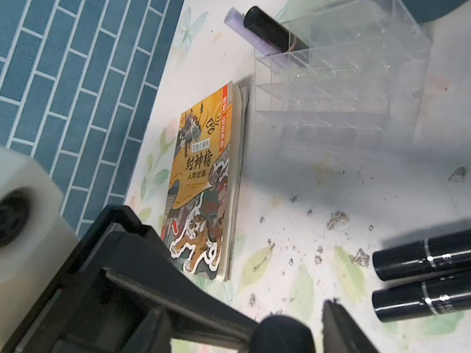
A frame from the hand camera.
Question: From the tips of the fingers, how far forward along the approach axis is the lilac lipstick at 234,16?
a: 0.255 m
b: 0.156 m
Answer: a

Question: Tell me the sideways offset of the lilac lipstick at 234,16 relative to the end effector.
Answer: 0.005 m left

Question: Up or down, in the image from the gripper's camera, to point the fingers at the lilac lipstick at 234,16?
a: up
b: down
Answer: a

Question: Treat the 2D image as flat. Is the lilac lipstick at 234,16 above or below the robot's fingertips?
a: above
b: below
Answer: a

